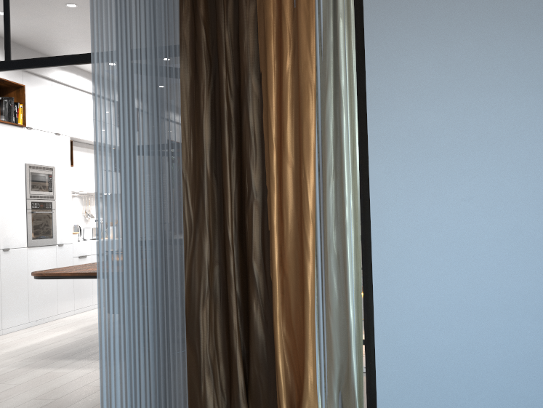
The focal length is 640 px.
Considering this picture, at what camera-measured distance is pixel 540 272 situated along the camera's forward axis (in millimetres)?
2796

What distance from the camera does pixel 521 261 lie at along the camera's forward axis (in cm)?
282

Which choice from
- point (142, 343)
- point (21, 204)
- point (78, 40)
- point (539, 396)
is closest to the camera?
point (539, 396)

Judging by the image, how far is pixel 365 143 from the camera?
3.21m

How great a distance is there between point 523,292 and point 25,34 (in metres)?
2.98

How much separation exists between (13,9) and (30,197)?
5157 millimetres

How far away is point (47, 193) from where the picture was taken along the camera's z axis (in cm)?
824

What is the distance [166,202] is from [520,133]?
5.54 feet

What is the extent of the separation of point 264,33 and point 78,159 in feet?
22.6

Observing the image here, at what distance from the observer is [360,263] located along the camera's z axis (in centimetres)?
292

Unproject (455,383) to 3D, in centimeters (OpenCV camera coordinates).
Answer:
(83, 81, 288)

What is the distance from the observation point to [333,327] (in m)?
2.93

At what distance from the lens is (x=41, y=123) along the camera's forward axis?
26.8ft

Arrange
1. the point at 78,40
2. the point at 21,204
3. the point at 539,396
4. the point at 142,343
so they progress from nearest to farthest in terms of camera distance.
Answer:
1. the point at 539,396
2. the point at 142,343
3. the point at 78,40
4. the point at 21,204

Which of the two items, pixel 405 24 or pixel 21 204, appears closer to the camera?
pixel 405 24

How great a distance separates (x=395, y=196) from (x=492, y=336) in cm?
76

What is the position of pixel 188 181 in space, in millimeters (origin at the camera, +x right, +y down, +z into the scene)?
(-384, -105, 3013)

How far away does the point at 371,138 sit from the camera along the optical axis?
299cm

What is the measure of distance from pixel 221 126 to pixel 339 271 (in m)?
0.86

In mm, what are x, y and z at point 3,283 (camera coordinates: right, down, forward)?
(-3004, 892, 7386)

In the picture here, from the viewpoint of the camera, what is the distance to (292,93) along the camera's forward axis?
301 centimetres

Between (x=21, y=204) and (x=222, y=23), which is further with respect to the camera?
(x=21, y=204)

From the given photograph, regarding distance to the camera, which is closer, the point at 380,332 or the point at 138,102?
the point at 380,332
